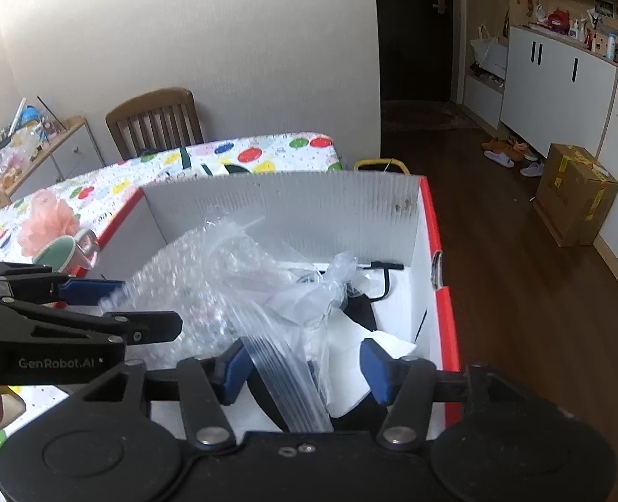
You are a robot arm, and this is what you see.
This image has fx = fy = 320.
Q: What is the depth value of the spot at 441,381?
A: Its depth is about 9.0 centimetres.
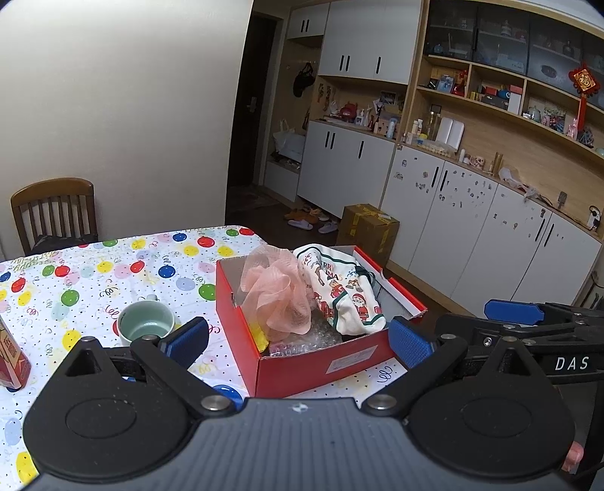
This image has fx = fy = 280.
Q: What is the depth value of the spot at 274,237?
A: Its depth is about 231.1 centimetres.
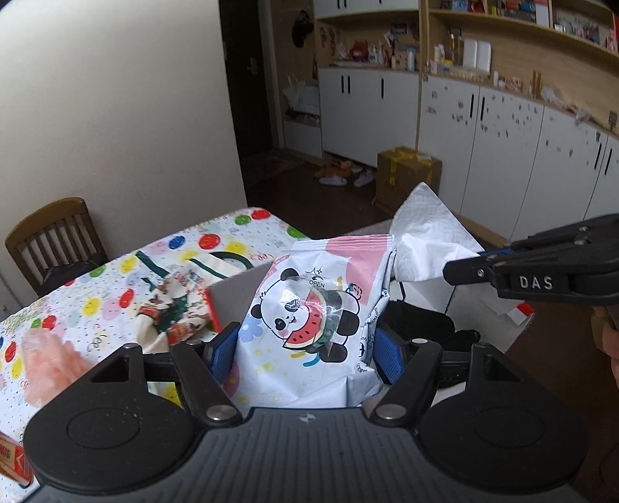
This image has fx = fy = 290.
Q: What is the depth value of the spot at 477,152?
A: Its depth is about 139.0 centimetres.
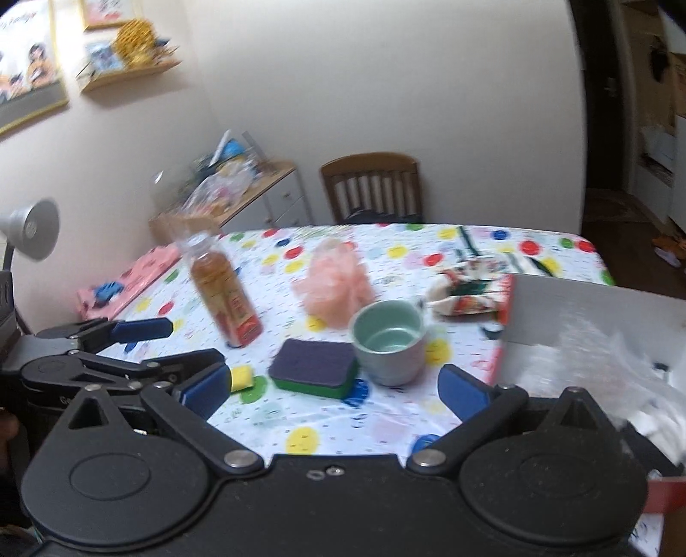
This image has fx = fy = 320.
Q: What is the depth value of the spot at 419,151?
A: Its depth is about 113.2 centimetres.
